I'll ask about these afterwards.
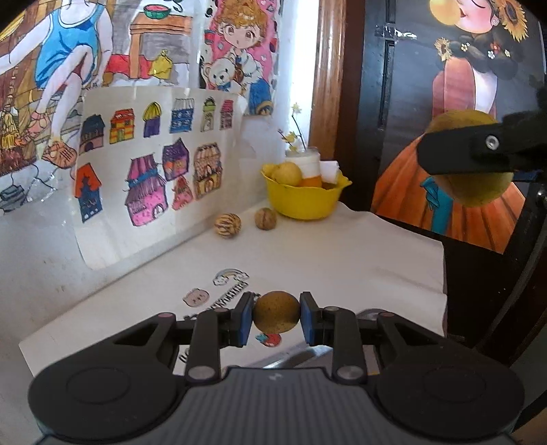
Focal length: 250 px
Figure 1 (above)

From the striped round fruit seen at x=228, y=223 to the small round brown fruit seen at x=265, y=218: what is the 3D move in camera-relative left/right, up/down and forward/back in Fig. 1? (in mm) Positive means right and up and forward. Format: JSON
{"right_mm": 68, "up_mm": 13, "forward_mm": 51}
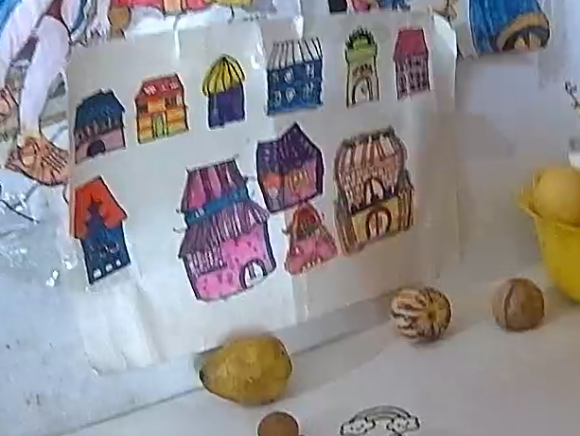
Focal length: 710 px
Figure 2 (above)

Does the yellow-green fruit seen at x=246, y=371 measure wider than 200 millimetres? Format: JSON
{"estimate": false}
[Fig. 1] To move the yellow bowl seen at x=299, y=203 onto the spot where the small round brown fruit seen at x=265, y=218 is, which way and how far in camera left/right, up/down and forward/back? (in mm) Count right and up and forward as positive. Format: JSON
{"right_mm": -74, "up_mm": -34, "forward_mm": -9}
